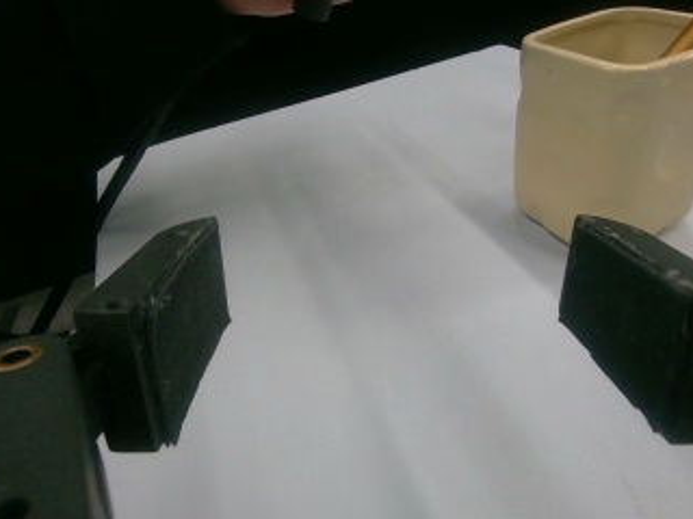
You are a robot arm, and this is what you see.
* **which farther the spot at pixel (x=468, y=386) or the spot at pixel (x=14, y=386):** The spot at pixel (x=468, y=386).
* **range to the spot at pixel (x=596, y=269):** 9.2 centimetres.
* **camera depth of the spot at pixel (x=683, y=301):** 7.2 centimetres.
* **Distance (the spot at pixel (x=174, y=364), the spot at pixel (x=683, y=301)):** 8.2 centimetres.
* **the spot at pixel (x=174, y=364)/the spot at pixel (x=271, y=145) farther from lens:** The spot at pixel (x=271, y=145).
